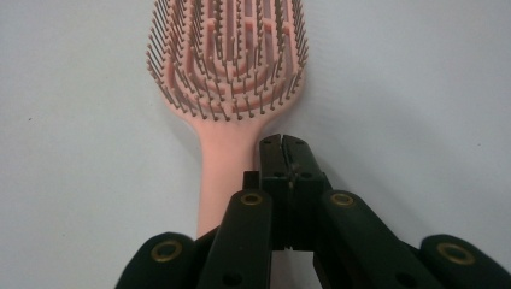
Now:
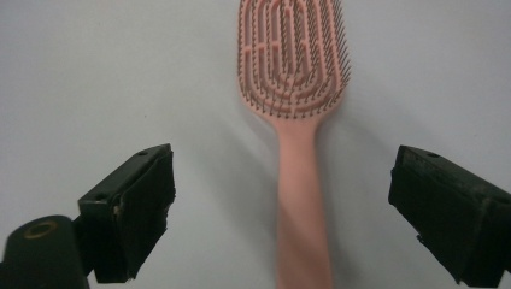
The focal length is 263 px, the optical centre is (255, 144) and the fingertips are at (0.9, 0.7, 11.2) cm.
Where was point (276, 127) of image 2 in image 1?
[200, 132]
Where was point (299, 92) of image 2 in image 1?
[238, 83]
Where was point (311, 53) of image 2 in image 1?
[259, 34]
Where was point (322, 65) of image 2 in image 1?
[273, 49]
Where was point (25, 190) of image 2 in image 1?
out of view
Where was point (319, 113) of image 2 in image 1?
[265, 113]
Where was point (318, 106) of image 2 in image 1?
[265, 103]
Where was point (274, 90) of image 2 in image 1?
[203, 82]
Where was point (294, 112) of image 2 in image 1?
[228, 112]
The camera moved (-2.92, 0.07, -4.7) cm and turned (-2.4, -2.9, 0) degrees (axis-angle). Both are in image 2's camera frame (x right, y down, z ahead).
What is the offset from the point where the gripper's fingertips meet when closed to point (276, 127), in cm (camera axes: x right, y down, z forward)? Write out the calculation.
Same point in image 1: (200, 132)
Lens distortion: small
Corrected for the turn = (200, 132) rotated by (2.4, 2.9, 0) degrees = (214, 121)
Parallax in x = 214 − 276 = -62 px
Pixels from centre = 214 − 255 = -41 px
Depth = (focal length × move right − pixels from centre × move ahead) ÷ parallax = (263 × (-2.92) − (-41) × (-4.7)) ÷ (-62) = (-767.96 − 192.7) ÷ (-62) = -960.66 ÷ (-62) = 15.5 cm
Right of the camera = (x − centre x) × depth ÷ focal length = (276 − 255) × 15.5 ÷ 263 = 1.2 cm
Down from the camera = (y − centre y) × depth ÷ focal length = (127 − 144) × 15.5 ÷ 263 = -1.0 cm
From the fingertips = (right, down, depth) − fingertips = (1.2, -1.0, 15.5) − (0.9, 0.7, 11.2) = (0.3, -1.7, 4.3) cm
Would closing now pinch that exact spot? no
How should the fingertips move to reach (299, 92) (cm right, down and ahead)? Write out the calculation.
Same point in image 1: (238, 83)
Lens distortion: small
Corrected for the turn = (238, 83) rotated by (2.4, 2.9, 0) degrees = (251, 71)
Parallax in x = 251 − 299 = -48 px
Pixels from centre = 251 − 255 = -4 px
Depth = (focal length × move right − pixels from centre × move ahead) ÷ parallax = (263 × (-2.92) − (-4) × (-4.7)) ÷ (-48) = (-767.96 − 18.8) ÷ (-48) = -786.76 ÷ (-48) = 16.4 cm
Right of the camera = (x − centre x) × depth ÷ focal length = (299 − 255) × 16.4 ÷ 263 = 2.7 cm
Down from the camera = (y − centre y) × depth ÷ focal length = (92 − 144) × 16.4 ÷ 263 = -3.2 cm
From the fingertips = (right, down, depth) − fingertips = (2.7, -3.2, 16.4) − (0.9, 0.7, 11.2) = (1.8, -3.9, 5.2) cm
Would closing now pinch that exact spot? no
